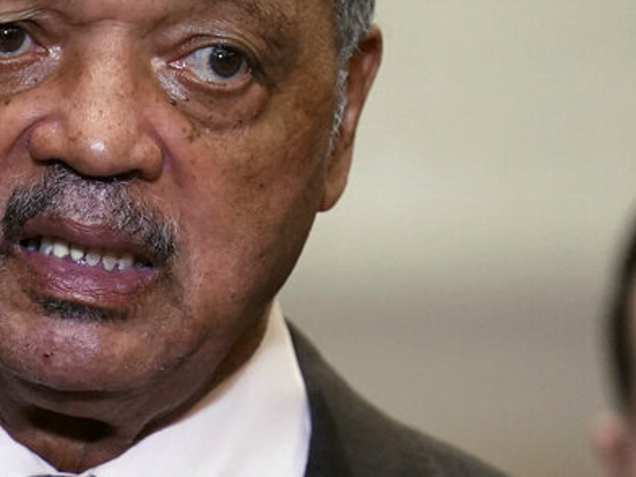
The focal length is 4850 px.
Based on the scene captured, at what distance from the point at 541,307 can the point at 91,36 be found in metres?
9.00

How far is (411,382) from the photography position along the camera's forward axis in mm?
13827

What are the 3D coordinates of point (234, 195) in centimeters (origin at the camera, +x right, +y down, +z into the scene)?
(-9, -4, 496)

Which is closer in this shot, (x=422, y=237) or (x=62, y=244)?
(x=62, y=244)

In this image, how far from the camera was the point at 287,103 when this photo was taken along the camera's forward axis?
506 cm

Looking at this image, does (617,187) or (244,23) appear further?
(617,187)

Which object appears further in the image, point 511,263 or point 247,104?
point 511,263

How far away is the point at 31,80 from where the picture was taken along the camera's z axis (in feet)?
16.0

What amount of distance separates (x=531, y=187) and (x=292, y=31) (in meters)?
8.89

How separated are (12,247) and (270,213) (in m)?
0.31

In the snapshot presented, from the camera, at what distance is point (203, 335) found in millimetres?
4955

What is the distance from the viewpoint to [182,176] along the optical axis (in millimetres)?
4893

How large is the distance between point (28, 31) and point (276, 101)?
30 cm

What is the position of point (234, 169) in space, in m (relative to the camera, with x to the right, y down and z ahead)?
(-0.09, -0.07, 4.96)

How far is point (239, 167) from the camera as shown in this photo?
16.3ft

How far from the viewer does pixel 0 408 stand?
5225mm

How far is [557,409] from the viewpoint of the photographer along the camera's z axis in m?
13.8

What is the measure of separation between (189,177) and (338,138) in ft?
1.68

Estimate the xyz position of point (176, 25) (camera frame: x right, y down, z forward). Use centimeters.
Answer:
(-14, -21, 484)

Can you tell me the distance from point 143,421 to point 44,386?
282 millimetres

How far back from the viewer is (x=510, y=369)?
13853 millimetres
